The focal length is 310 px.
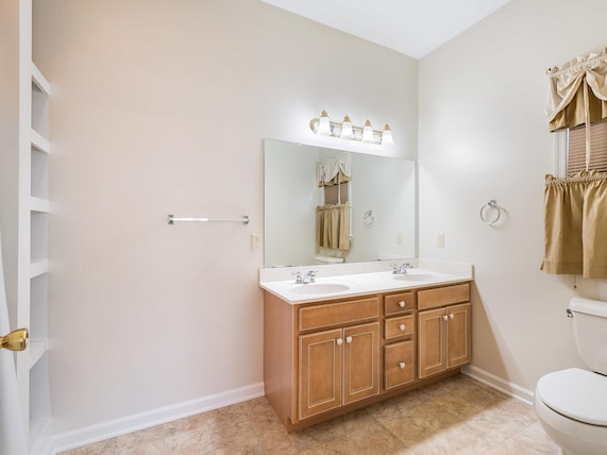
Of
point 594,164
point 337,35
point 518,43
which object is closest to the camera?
point 594,164

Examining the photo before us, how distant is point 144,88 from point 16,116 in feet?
2.90

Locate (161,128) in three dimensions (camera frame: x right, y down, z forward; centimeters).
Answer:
(-87, -61, 197)

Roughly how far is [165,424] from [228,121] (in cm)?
196

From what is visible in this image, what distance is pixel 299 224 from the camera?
2.37m

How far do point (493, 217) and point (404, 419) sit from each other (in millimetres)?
1546

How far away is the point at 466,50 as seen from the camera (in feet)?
8.16

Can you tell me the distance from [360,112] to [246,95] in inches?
39.0

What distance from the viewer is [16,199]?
1147 millimetres

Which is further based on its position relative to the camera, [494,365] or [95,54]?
[494,365]

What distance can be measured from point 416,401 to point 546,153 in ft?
6.18

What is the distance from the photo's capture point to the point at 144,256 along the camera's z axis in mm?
1941

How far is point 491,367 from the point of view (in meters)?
2.30

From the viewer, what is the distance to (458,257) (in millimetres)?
2539

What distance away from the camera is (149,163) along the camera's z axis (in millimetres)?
1946

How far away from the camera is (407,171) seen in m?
2.91

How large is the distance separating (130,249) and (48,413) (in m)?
0.95

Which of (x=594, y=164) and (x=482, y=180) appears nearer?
(x=594, y=164)

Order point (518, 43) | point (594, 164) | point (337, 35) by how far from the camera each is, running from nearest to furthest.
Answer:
point (594, 164) → point (518, 43) → point (337, 35)

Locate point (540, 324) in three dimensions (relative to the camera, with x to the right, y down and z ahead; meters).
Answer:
(1.58, 0.65, 2.01)

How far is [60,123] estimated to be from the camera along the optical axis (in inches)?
69.8

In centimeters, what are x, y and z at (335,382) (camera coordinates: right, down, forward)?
(19, 92, 185)

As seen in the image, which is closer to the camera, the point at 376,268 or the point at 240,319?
the point at 240,319
